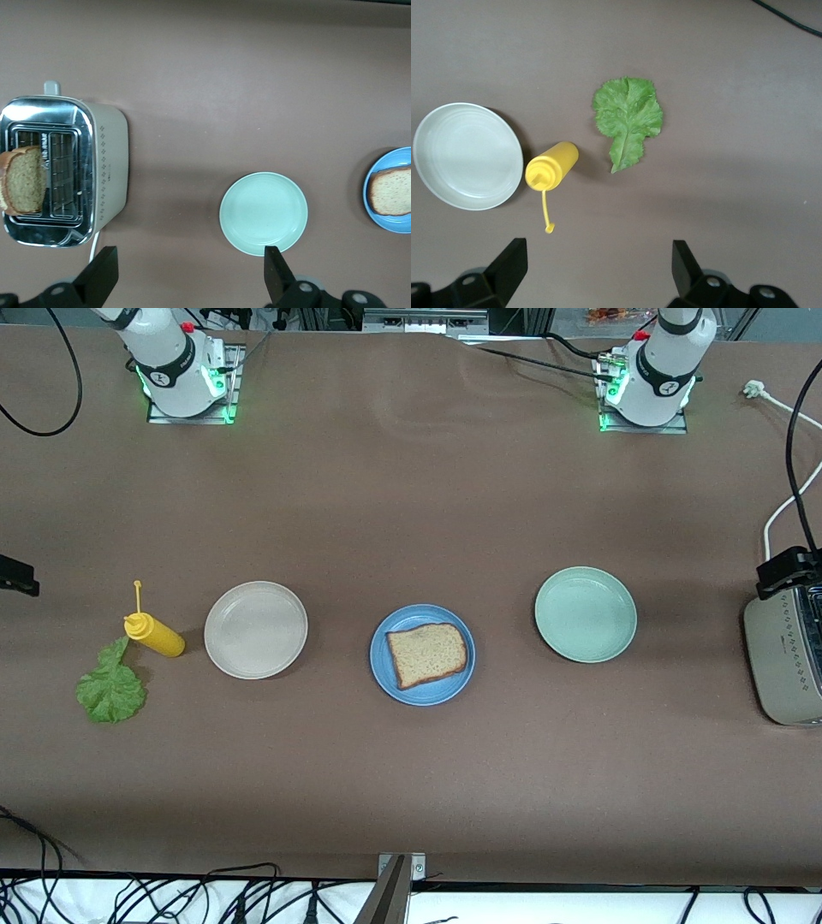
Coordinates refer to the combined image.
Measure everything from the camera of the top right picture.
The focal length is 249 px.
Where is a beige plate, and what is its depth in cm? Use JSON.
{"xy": [467, 156], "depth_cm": 45.6}
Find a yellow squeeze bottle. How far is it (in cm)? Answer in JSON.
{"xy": [552, 165], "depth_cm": 31.6}
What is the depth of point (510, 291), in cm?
12.7
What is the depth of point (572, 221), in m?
0.483
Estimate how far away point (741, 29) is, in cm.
40.0
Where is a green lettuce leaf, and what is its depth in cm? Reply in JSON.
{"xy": [628, 118], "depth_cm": 42.3}
